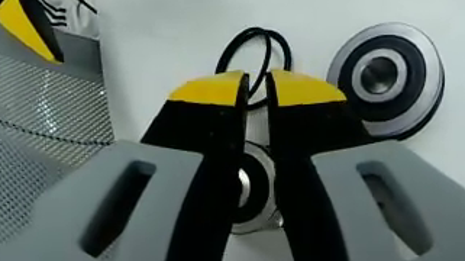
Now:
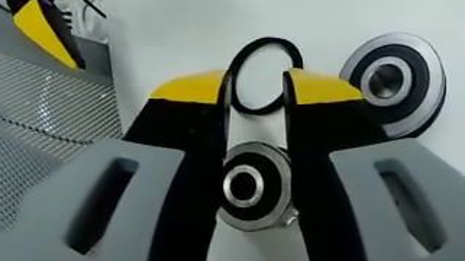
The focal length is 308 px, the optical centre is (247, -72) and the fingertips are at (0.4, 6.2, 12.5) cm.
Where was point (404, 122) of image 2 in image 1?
[400, 119]
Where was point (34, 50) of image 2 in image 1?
[16, 45]
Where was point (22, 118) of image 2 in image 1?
[16, 118]
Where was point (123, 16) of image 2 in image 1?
[110, 10]
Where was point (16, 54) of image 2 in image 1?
[6, 52]
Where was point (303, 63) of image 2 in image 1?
[291, 56]
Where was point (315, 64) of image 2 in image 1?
[302, 58]
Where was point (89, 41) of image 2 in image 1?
[80, 37]
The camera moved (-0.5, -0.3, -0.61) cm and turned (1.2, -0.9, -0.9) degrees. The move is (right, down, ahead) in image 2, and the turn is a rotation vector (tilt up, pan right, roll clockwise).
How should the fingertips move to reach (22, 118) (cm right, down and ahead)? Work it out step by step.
In image 1: (16, 118)
Lens distortion: too large to triangulate
Depth by eye ~ 16.5 cm
Right of the camera ~ -18.6 cm
Down from the camera ~ 15.7 cm
Offset = (right, down, depth) - fingertips = (-18.6, 15.7, 16.5) - (0.4, 6.2, 12.5) = (-19.0, 9.5, 4.0) cm
Would closing now pinch that exact spot? no
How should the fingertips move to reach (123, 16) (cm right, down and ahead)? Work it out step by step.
In image 1: (110, 10)
Lens distortion: too large to triangulate
Depth by eye ~ 29.5 cm
Right of the camera ~ -13.0 cm
Down from the camera ~ 9.3 cm
Offset = (right, down, depth) - fingertips = (-13.0, 9.3, 29.5) - (0.4, 6.2, 12.5) = (-13.4, 3.1, 17.0) cm
Would closing now pinch that exact spot? no
